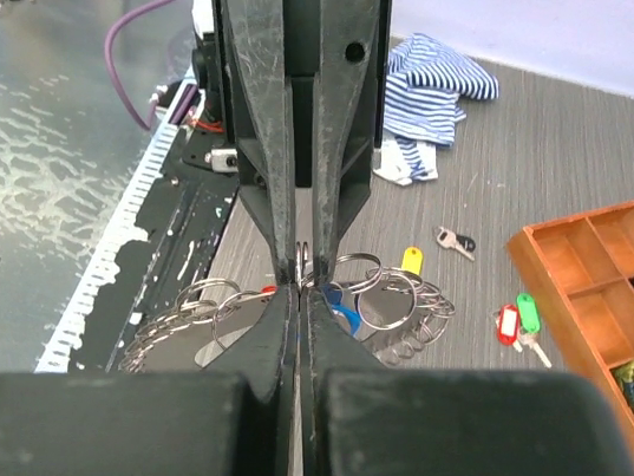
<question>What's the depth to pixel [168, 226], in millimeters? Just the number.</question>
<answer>546</answer>
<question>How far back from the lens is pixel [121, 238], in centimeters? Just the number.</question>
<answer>53.1</answer>
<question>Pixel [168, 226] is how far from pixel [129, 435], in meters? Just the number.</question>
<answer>0.541</answer>
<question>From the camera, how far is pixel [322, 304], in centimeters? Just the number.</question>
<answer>12.4</answer>
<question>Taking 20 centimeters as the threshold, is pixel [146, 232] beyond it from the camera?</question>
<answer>Yes</answer>
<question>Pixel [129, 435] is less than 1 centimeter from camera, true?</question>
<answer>No</answer>
